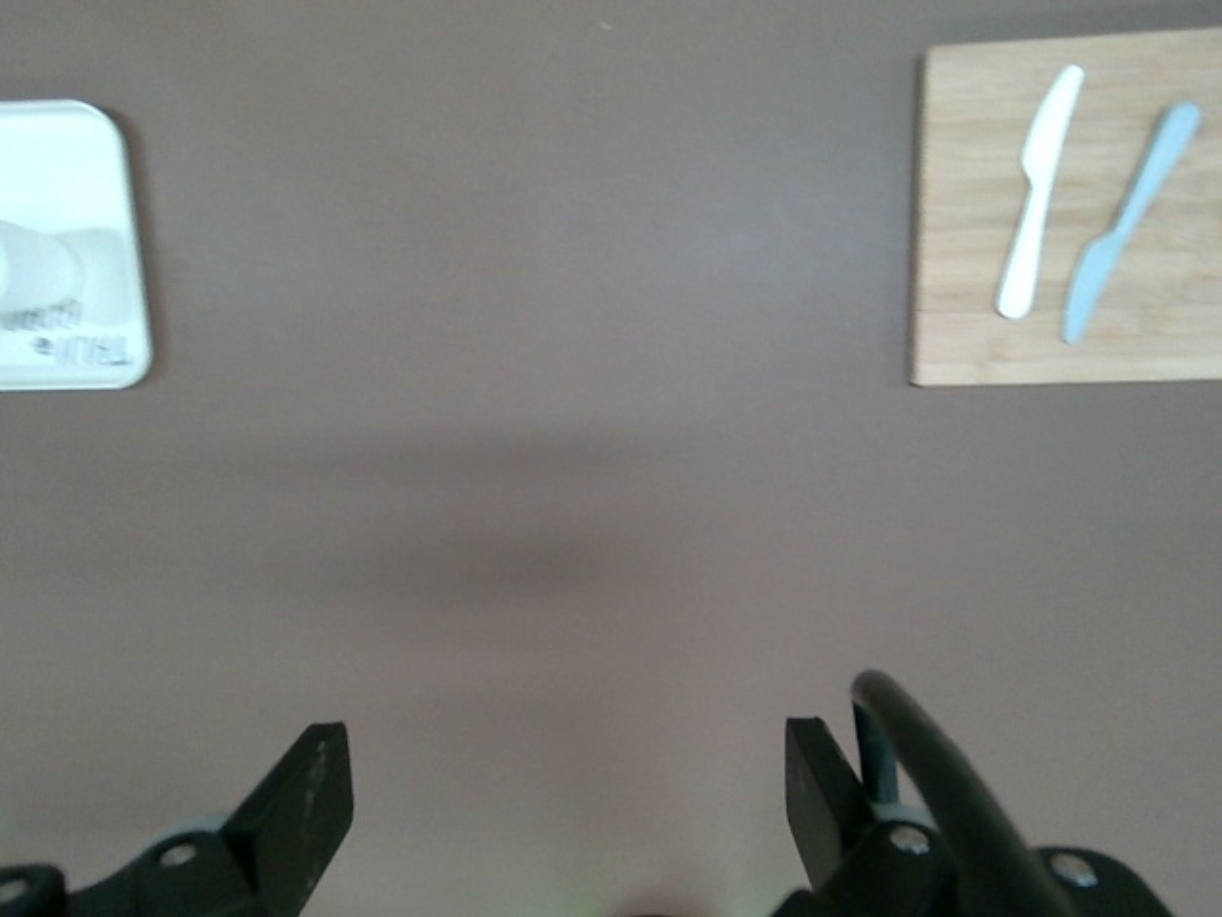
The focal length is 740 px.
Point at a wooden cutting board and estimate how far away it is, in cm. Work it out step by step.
Position in the image: (1156, 325)
Edges: (1066, 39), (1066, 381)
Apparent size = 381 − 39 = 342 px
Physical size ≈ 24.0 cm
Depth = focal length × physical size / apparent size = 740 × 24.0 / 342 = 51.9 cm
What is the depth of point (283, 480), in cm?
61.8
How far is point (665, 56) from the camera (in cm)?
53.9
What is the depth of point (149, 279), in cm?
59.4
